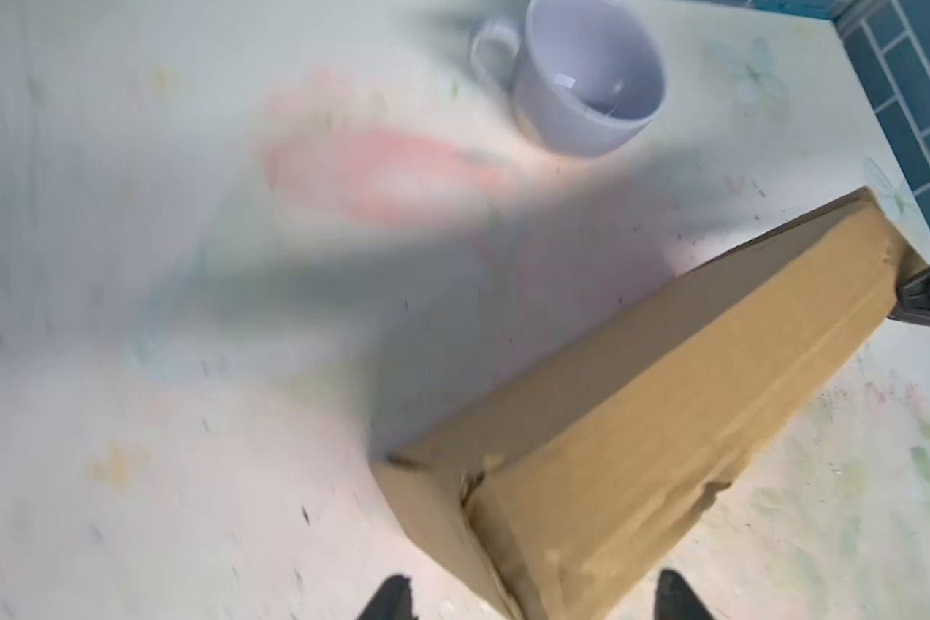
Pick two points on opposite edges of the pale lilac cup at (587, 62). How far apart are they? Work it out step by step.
True size ≈ 12.5 cm
Edges: (515, 119), (639, 21)
Size in pixels = √((639 - 515)² + (119 - 21)²) = 158 px
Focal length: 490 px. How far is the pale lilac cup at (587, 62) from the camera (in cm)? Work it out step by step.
Distance from the camera = focal length · true size / size in pixels = 490 · 12.5 / 158 = 38.8 cm
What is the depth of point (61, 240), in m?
0.261
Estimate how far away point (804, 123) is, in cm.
57.6
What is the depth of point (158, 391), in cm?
25.7
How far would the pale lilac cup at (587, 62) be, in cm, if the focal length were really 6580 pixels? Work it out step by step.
Distance from the camera = focal length · true size / size in pixels = 6580 · 12.5 / 158 = 520.6 cm
